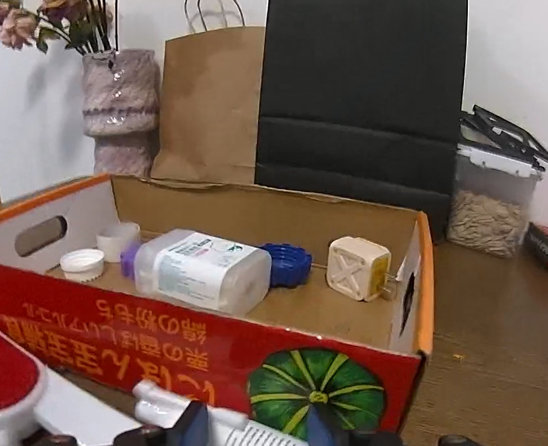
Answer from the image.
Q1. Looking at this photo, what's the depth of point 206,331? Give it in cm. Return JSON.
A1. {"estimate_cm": 16.4}

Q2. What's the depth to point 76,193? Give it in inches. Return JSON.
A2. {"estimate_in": 15.1}

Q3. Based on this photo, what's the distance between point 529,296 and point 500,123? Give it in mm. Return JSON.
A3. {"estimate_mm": 239}

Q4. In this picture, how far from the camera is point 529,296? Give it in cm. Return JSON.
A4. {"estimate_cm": 36.1}

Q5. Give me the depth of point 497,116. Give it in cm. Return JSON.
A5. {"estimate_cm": 48.0}

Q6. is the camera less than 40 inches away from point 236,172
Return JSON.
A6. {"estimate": true}

